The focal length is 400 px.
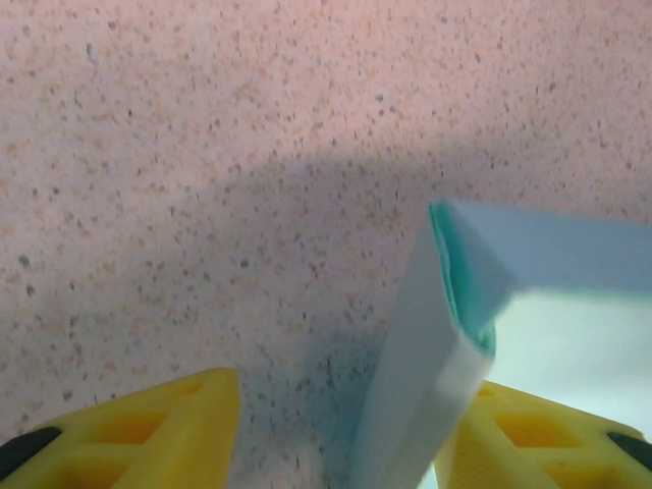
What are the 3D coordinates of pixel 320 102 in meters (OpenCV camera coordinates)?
(-0.003, -0.070, 0.195)

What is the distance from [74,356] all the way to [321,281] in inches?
3.63

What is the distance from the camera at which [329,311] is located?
0.158m

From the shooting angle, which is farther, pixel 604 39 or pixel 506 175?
pixel 604 39

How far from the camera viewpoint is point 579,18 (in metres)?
0.257

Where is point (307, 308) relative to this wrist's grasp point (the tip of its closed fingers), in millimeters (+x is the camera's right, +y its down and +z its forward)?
(-9, -9, 64)

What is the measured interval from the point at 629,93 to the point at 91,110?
29.7cm

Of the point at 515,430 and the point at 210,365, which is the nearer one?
the point at 515,430

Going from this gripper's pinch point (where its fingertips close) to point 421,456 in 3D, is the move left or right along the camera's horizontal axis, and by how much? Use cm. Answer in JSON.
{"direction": "right", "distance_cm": 1.9}

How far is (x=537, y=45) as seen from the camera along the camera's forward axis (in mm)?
240

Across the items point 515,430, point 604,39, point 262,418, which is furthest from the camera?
point 604,39

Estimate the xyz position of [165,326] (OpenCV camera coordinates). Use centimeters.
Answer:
(-5.9, 3.0, 14.5)

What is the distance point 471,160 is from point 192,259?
0.141m

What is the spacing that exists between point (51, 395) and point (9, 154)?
0.098 meters

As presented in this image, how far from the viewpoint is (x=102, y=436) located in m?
0.065

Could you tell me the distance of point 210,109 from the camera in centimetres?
18.2

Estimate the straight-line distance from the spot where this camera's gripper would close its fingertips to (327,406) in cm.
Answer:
5.8

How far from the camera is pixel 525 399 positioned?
0.241 ft

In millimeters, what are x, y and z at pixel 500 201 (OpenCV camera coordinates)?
(85, -21, 193)

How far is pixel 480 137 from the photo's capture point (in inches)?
8.07

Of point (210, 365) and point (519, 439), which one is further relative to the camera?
point (210, 365)

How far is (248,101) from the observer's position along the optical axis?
0.187m

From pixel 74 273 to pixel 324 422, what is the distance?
107 millimetres

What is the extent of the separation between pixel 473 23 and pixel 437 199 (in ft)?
0.417

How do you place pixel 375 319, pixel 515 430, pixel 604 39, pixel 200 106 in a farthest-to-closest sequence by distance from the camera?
pixel 604 39
pixel 200 106
pixel 375 319
pixel 515 430

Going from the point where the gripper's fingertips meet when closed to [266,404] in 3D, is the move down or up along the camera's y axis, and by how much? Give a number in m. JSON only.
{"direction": "down", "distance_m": 0.024}

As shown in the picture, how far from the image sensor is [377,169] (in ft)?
0.611
